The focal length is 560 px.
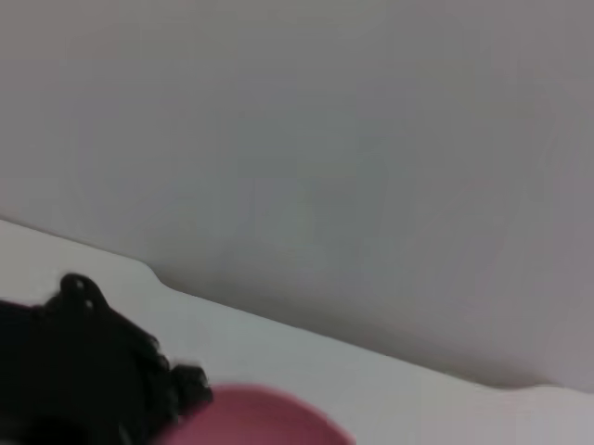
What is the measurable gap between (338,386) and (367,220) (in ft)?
0.456

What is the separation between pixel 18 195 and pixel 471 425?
499 millimetres

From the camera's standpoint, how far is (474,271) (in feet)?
1.372

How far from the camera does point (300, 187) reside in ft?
1.431

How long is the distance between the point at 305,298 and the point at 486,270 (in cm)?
16.4

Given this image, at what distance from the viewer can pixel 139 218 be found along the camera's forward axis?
21.10 inches

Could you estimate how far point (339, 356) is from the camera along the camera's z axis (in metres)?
0.483

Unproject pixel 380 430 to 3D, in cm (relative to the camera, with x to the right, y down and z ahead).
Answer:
(5.8, 15.6, 42.5)

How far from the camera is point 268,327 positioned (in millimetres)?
507

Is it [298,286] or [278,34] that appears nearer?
[278,34]

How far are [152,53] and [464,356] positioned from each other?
35.0 centimetres

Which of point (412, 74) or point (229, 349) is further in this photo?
point (229, 349)

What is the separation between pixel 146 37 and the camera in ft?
1.396

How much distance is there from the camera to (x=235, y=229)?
0.491 m

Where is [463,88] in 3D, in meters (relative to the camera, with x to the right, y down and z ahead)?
(0.098, -0.083, 0.346)

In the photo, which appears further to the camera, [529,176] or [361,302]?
[361,302]

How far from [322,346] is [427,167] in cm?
19.3

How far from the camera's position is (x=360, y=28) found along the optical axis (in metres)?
0.351

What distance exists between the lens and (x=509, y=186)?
370mm

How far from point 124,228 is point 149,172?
0.285 feet

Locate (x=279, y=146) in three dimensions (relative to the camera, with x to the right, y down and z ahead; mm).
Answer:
(-18, -59, 422)
